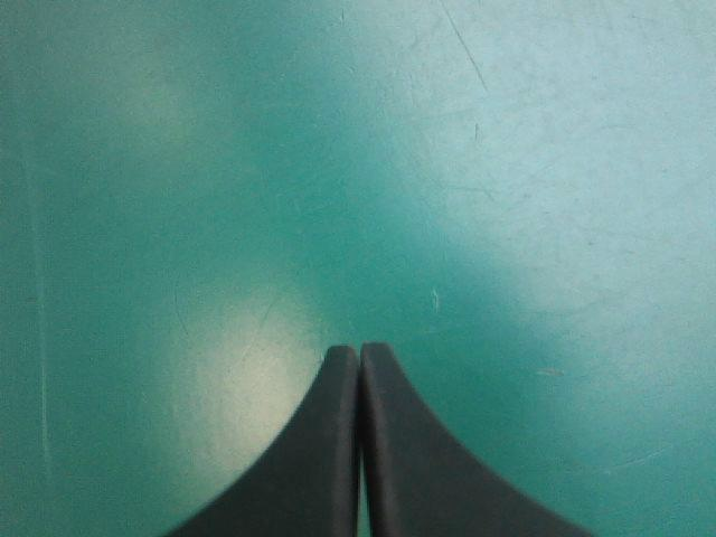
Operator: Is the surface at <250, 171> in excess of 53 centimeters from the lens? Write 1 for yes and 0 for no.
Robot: 0
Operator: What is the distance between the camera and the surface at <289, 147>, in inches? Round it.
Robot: Roughly 9 inches from the viewpoint.
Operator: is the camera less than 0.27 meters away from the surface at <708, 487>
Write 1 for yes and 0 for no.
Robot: 1
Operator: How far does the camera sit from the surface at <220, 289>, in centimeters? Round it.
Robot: It's about 24 centimeters away.
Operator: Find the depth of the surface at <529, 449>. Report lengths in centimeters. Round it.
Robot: Roughly 21 centimeters from the viewpoint.
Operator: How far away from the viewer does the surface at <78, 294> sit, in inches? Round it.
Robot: It's 10 inches away.
